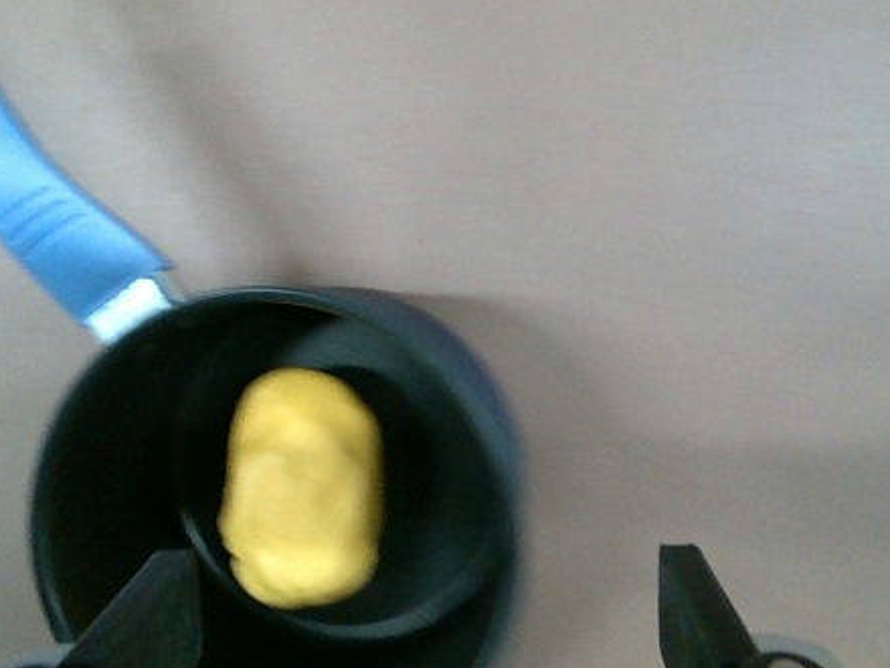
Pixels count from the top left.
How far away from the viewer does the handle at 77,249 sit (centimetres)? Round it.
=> Looks like 25 centimetres.
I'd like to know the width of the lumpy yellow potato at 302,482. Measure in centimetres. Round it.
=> 6 centimetres, roughly.
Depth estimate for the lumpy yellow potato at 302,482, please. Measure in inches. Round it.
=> Looks like 11 inches.
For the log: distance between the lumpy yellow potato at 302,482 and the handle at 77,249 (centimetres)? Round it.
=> The distance is about 11 centimetres.
